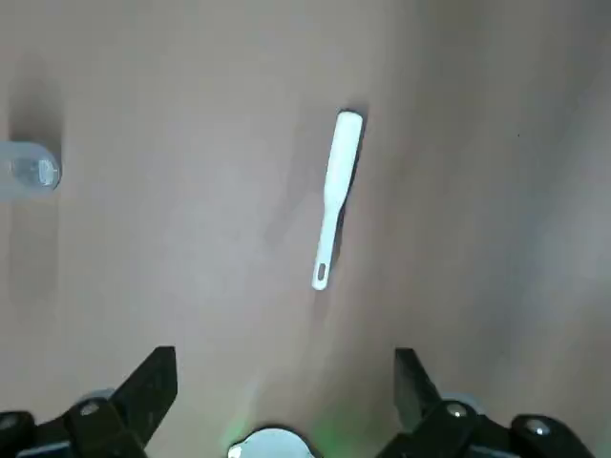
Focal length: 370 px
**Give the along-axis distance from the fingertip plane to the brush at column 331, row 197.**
Approximately 439mm.

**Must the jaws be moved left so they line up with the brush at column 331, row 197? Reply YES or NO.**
NO.

